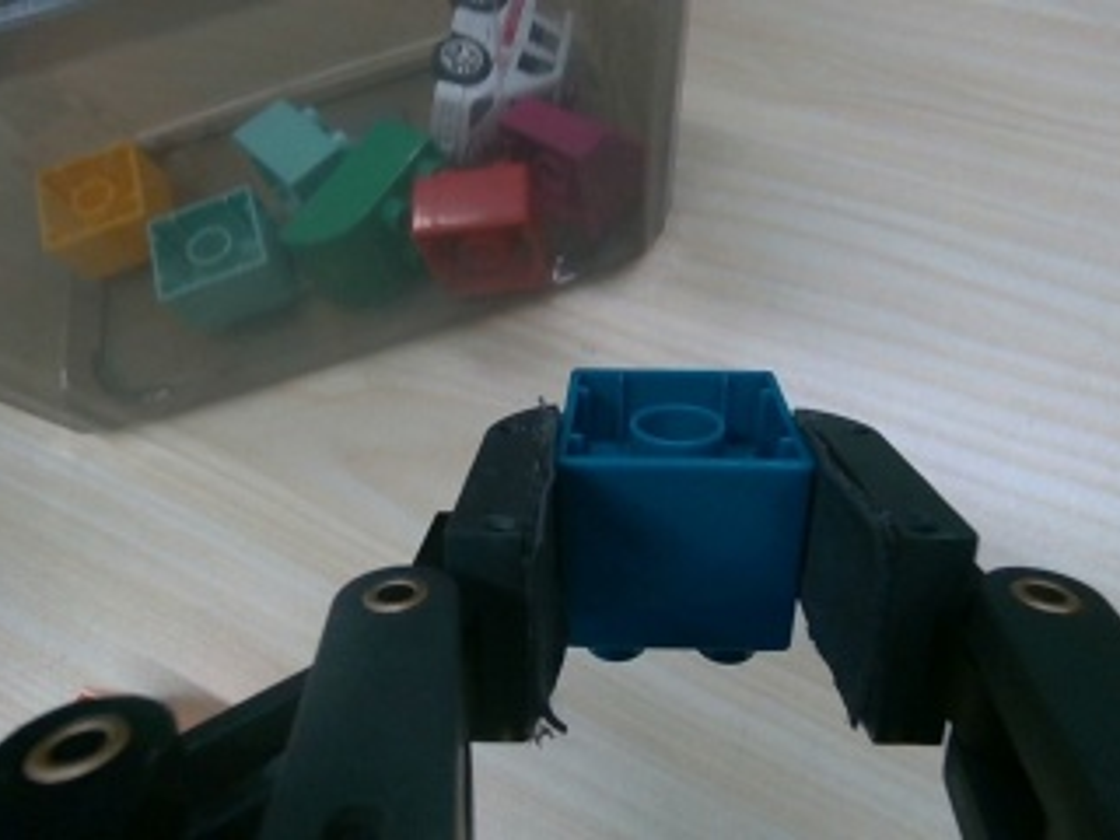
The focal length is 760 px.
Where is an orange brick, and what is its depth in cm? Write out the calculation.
Position in the image: (92, 204)
Endpoints: (43, 234), (169, 192)
Size in pixels = √((169 − 43)² + (234 − 192)²) = 133 px
Real size ≈ 2.6 cm
Distance = focal length × real size ÷ size in pixels = 760 × 2.6 ÷ 133 = 14.9 cm
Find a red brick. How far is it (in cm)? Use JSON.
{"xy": [474, 222], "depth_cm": 18.9}
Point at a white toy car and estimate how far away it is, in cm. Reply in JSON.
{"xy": [495, 54], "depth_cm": 14.7}
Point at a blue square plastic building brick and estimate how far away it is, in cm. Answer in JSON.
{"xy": [677, 516], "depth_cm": 8.6}
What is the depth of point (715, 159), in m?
0.25
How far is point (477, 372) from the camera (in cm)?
22.3
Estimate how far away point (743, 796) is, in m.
0.17
